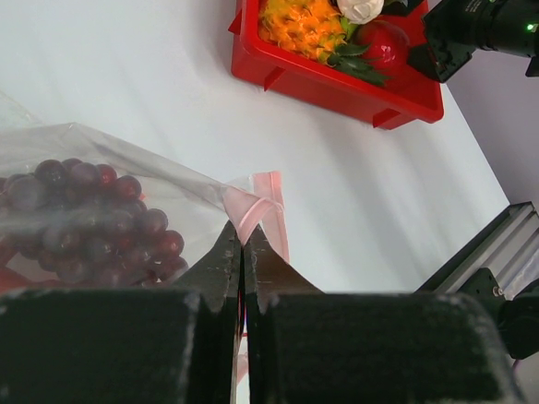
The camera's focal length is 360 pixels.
- After exchanging the two side halves of this picture, would the right half contain the red food at (x=388, y=41)? Return JSON.
- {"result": "no"}
- Scanning sideways across the image, starting from which edge, left or right, would the bag at (x=64, y=205) turn up sooner? Return JSON.
- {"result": "left"}
